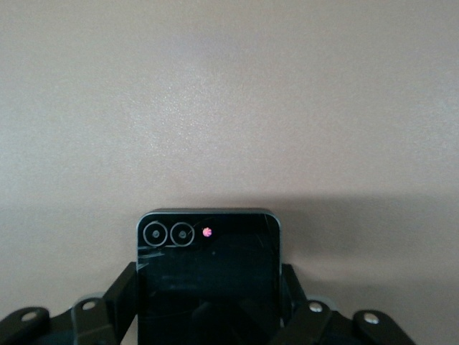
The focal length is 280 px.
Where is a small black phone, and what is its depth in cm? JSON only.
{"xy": [209, 265], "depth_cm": 14.1}
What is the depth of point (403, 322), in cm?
14.6
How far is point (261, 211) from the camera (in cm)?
14.2
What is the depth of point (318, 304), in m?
0.110
